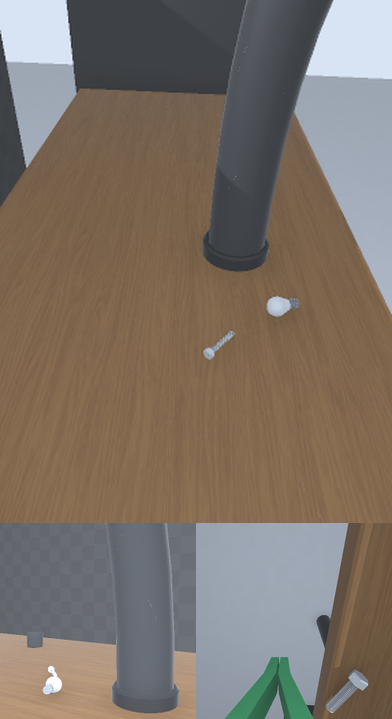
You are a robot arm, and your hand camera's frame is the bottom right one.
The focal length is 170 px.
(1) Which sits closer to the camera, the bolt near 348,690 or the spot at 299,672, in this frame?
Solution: The bolt near 348,690 is closer.
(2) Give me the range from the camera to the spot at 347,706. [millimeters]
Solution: About 136 millimeters.
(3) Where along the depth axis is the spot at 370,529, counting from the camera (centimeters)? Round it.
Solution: Its depth is about 9 centimeters.
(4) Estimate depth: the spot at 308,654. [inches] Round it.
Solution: 44 inches, roughly.
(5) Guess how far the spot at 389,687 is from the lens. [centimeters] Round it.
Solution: Estimated at 13 centimeters.
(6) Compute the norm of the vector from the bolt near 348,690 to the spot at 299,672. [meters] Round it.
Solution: They're about 1.11 meters apart.
